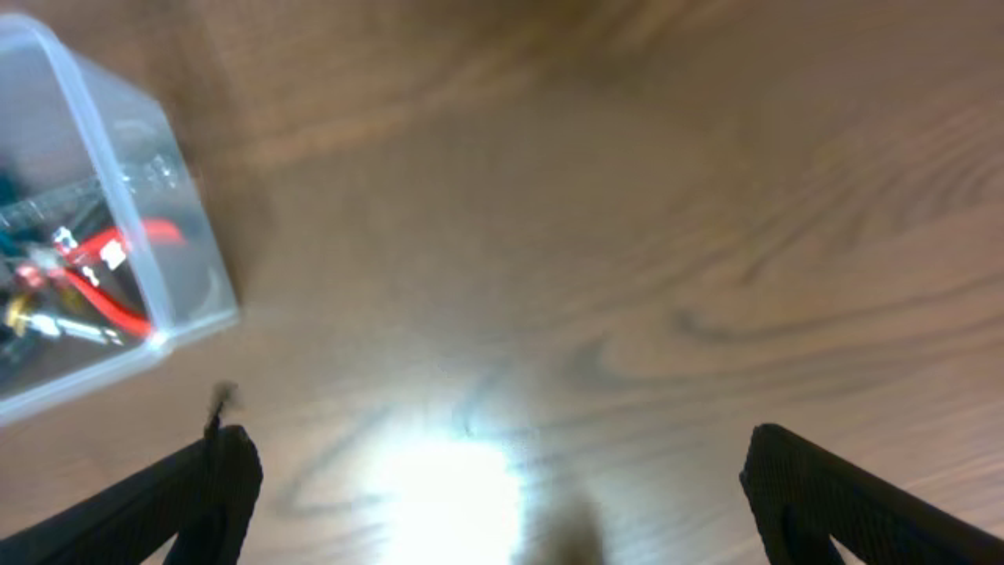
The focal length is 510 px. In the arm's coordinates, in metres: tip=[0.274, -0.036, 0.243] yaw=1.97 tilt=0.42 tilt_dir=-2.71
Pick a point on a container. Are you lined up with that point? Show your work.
Container: at (116, 291)
Spot straight below the gripper: (504, 329)
Error right in the image ≈ -0.263 m
Error up in the image ≈ 0.026 m
Image right, in the arm's axes = (cos(yaw), sin(yaw)) = (cos(1.97), sin(1.97)) = (-0.389, 0.921)
Image up, in the arm's axes = (-sin(yaw), cos(yaw)) = (-0.921, -0.389)
Move = error right * image right + error up * image up = -0.263 * (-0.389, 0.921) + 0.026 * (-0.921, -0.389) = (0.078, -0.252) m
Target = tip + move = (0.274, -0.036) + (0.078, -0.252) = (0.352, -0.288) m
Length of the move = sqrt(0.078^2 + (-0.252)^2) = 0.264 m
Lined up (within 0.02 m)? 0.264 >= 0.02, so no
